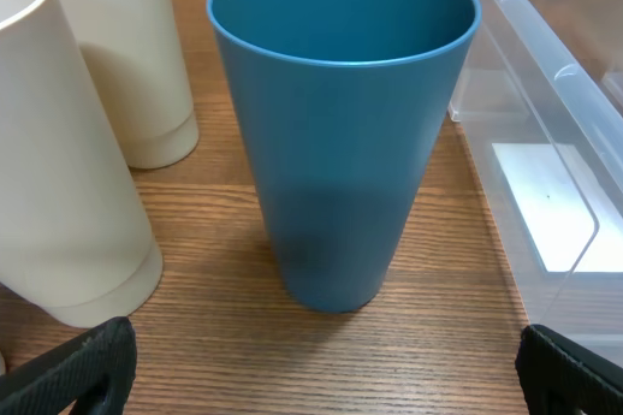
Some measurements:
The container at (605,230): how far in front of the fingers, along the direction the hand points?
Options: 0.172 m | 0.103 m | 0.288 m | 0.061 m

0.061 m

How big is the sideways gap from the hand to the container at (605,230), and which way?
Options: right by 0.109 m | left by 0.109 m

right by 0.109 m

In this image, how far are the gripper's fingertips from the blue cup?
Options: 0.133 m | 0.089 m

0.133 m

